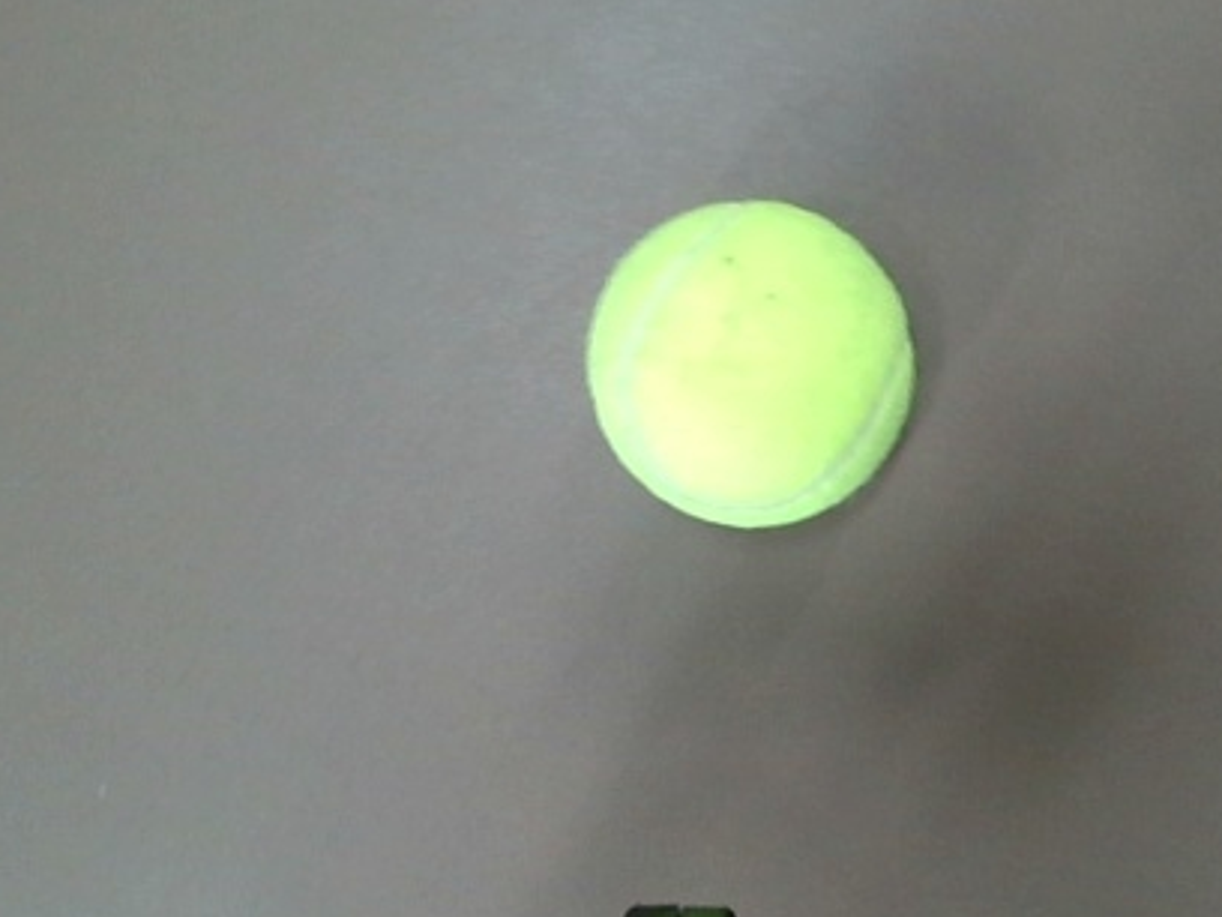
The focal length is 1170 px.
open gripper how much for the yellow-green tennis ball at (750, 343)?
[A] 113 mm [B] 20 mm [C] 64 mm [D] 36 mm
[C]

